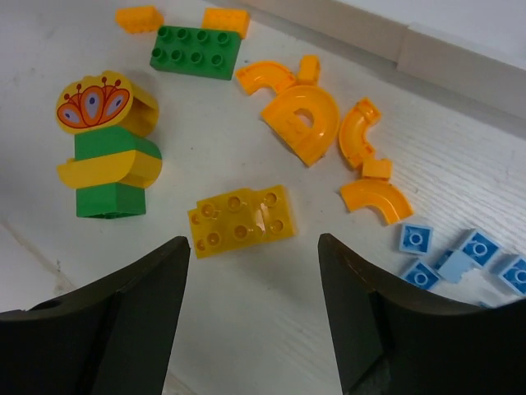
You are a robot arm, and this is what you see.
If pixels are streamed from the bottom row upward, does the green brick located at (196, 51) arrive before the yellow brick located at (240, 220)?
No
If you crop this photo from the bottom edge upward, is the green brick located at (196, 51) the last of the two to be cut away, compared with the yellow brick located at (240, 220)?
Yes
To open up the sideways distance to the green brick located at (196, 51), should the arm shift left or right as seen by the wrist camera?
Right
